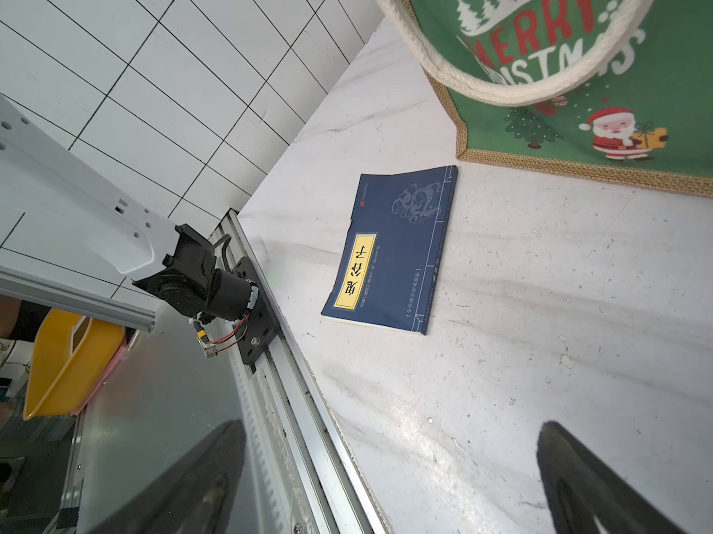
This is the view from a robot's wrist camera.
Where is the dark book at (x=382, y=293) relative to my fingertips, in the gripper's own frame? Go 1.0 centimeters to the left, 8.2 centimeters down and 21.6 centimeters forward.
